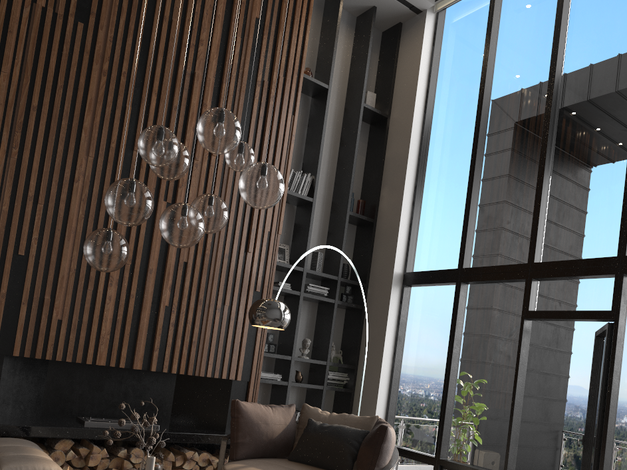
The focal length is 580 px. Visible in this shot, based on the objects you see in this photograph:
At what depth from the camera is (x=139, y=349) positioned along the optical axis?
17.4 feet

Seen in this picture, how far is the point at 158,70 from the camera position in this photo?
18.9 ft

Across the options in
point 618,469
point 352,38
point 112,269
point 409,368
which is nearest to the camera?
point 112,269

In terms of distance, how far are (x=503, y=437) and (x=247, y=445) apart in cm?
257

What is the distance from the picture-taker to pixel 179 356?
5545 millimetres

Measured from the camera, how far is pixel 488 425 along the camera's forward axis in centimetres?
563

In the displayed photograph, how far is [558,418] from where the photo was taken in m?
9.69

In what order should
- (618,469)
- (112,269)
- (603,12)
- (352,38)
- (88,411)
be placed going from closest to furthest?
(112,269) → (618,469) → (88,411) → (603,12) → (352,38)

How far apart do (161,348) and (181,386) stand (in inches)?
27.6

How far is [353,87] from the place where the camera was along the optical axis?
7689 mm

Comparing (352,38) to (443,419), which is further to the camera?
(352,38)

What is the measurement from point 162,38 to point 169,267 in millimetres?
2134

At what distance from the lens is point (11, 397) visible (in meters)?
4.77

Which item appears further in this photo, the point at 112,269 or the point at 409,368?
the point at 409,368

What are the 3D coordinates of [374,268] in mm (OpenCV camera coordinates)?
(756, 422, 7233)

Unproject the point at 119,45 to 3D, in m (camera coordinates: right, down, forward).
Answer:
(-1.75, -1.68, 5.58)

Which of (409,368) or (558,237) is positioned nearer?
(558,237)

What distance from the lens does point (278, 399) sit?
649 cm

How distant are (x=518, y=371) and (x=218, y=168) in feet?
11.6

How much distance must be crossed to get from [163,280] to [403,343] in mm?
2970

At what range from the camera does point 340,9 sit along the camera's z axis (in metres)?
7.41

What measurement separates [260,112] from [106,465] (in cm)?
382

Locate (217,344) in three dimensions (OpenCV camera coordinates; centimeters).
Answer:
(-97, 110, 580)
